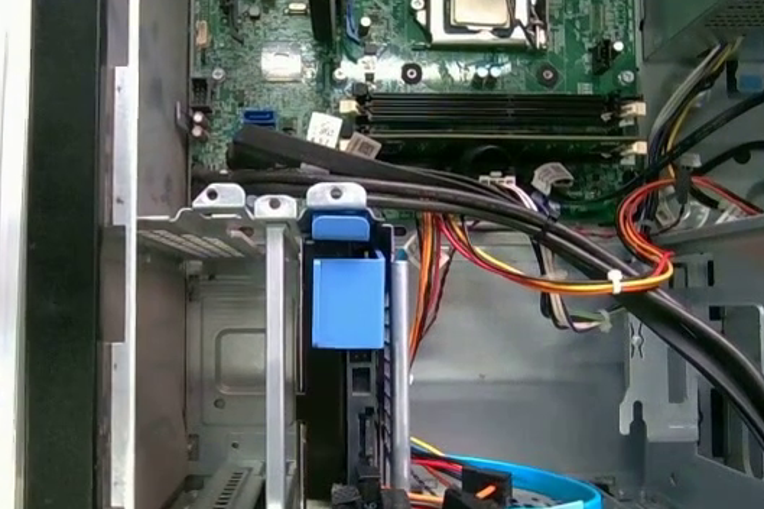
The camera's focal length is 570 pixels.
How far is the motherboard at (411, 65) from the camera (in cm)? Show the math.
Physical size ≈ 24.3 cm
Opposite edges: (192, 65), (636, 65)
Size in the image = 636 - 192 = 444 px
Depth = focal length · physical size / size in the image = 570 · 24.3 / 444 = 31.2 cm
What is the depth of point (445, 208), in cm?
24.3
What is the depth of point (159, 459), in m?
0.248
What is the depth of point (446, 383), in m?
0.320
